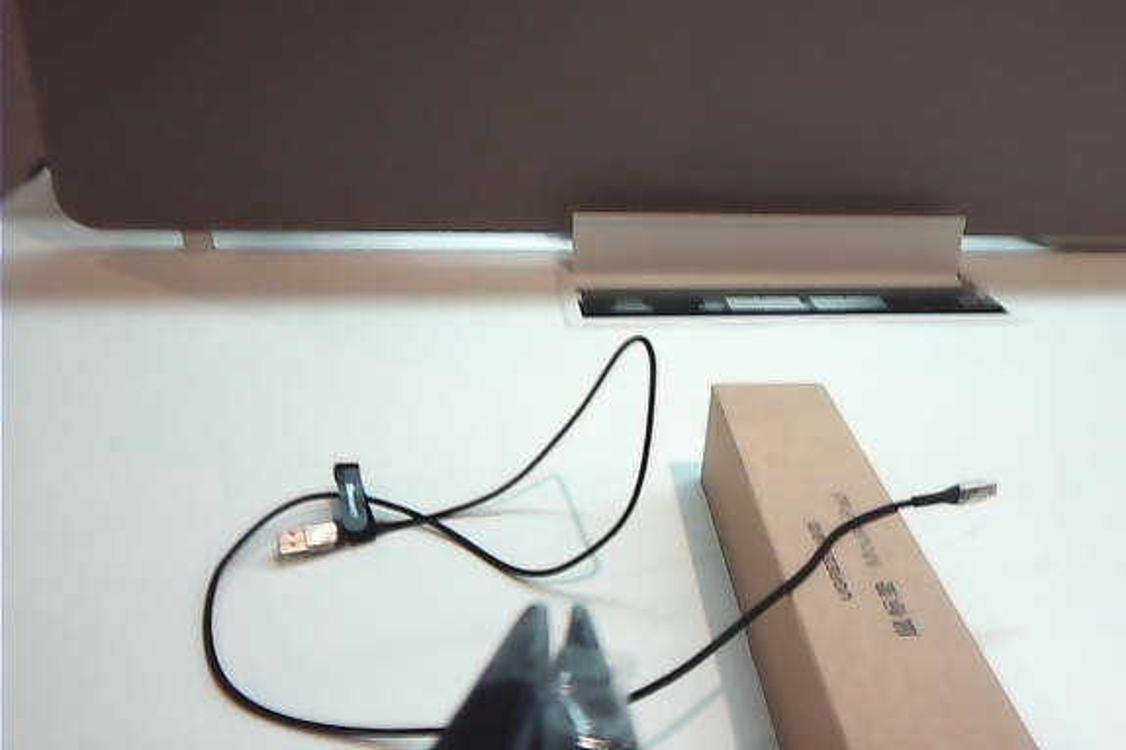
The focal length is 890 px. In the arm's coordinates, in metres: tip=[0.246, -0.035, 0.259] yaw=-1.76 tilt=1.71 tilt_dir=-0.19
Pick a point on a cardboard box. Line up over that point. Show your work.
Cardboard box: at (852, 584)
Where the gripper would land: below the image
Gap right in the image ≈ 0.102 m
Gap up in the image ≈ 0.217 m
Image right, in the arm's axes = (cos(yaw), sin(yaw)) = (cos(-1.76), sin(-1.76)) = (-0.188, -0.982)
Image up, in the arm's axes = (-sin(yaw), cos(yaw)) = (0.982, -0.188)
Move = gap right × image right + gap up × image up = 0.102 × (-0.188, -0.982) + 0.217 × (0.982, -0.188) = (0.194, -0.141) m
Target = tip + move = (0.246, -0.035) + (0.194, -0.141) = (0.440, -0.176) m
Length of the move = √(0.194² + (-0.141)²) = 0.240 m
Lined up before moving (within 0.02 m)? 0.240 ≥ 0.02, so no
